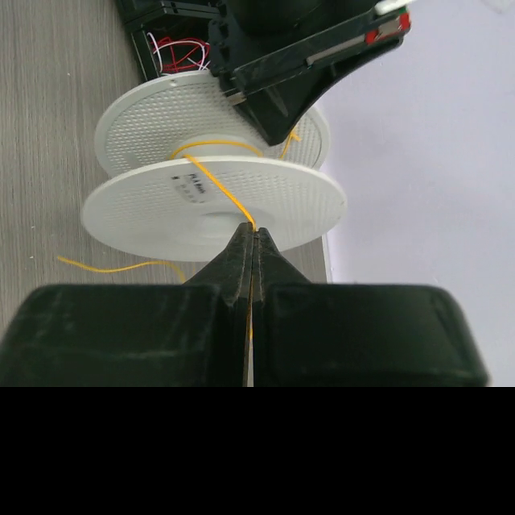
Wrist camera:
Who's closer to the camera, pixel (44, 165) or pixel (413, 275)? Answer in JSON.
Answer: {"answer": "pixel (44, 165)"}
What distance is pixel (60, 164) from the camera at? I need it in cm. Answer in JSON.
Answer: {"answer_cm": 39.3}
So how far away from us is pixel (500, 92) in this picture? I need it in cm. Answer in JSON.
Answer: {"answer_cm": 48.6}
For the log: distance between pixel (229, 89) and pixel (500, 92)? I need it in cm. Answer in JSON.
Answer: {"answer_cm": 51.8}
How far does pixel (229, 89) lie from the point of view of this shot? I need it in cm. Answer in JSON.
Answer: {"answer_cm": 16.4}
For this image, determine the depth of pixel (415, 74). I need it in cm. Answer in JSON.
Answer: {"answer_cm": 58.2}
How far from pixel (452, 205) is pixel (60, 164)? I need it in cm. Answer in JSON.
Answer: {"answer_cm": 60.4}
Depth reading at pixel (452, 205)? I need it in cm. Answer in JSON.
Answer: {"answer_cm": 53.9}
